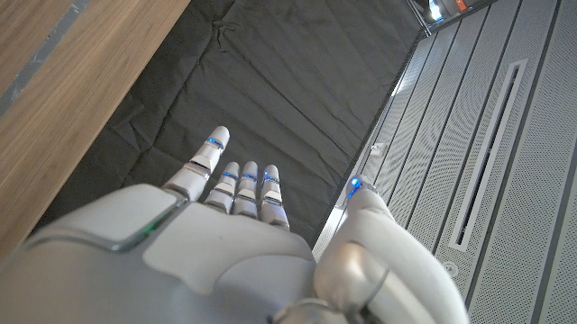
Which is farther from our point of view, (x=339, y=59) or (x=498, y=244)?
(x=498, y=244)

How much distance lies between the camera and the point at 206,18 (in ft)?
2.00

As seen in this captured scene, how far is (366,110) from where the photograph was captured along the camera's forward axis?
98.5 centimetres

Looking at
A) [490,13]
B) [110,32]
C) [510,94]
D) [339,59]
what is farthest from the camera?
[490,13]

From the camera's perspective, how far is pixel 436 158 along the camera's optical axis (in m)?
1.45

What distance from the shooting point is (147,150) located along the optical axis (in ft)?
1.91

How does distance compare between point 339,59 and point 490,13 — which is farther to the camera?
point 490,13

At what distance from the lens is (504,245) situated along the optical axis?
973 millimetres

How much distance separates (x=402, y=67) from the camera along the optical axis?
1.05 meters

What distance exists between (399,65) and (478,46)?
116.9 centimetres

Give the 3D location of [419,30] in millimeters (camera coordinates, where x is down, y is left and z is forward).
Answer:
(-677, -723, 1069)

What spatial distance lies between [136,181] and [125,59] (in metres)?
0.32

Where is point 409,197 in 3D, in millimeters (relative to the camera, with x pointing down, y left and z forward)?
(211, -928, 1482)

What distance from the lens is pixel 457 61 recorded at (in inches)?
66.40

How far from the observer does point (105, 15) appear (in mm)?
291

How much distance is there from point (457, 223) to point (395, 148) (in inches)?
30.48

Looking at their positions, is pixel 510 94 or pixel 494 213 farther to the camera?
pixel 510 94

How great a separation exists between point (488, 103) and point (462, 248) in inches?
36.41

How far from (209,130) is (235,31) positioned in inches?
12.26

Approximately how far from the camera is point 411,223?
1.39m

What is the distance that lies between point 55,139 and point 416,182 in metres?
1.80

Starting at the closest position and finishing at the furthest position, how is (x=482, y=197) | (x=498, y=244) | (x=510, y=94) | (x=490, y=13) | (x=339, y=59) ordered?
(x=339, y=59)
(x=498, y=244)
(x=482, y=197)
(x=510, y=94)
(x=490, y=13)

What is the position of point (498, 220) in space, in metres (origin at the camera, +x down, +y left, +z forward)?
(0.259, -1.102, 1.031)
